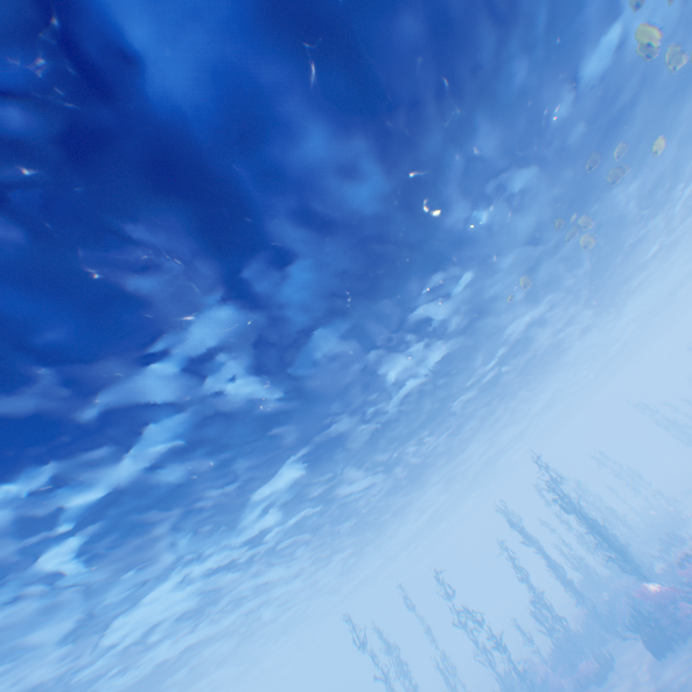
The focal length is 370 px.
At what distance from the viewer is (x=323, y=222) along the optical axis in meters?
7.95

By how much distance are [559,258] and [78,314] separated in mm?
17343

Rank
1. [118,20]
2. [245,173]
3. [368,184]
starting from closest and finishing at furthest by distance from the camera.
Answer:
[118,20] → [245,173] → [368,184]

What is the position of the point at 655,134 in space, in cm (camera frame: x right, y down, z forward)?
(1151, -787, 1356)

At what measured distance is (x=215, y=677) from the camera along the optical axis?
3617cm

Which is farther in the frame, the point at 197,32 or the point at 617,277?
the point at 617,277

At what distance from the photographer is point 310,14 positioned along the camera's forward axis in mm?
5330

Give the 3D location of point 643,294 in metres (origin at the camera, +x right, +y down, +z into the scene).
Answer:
(24.78, -4.30, 30.75)

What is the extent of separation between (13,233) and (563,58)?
11578 mm

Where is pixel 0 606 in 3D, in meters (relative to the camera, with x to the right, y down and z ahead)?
(-9.57, 7.20, 10.66)

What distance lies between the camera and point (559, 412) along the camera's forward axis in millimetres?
49837

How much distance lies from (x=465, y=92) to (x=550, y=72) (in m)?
2.78

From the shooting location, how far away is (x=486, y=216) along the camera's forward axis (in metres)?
11.1

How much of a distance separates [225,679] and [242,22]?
54213mm

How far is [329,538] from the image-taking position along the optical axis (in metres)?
25.9

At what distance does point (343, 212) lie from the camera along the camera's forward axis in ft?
26.5

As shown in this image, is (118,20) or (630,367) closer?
(118,20)

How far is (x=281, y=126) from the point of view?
616 centimetres

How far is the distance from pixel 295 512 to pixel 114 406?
13.0 m

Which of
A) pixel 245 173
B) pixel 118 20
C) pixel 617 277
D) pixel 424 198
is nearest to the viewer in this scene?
pixel 118 20

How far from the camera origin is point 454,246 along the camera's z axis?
1122 centimetres

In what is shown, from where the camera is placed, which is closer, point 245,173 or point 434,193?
point 245,173

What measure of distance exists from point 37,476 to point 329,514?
54.3 ft
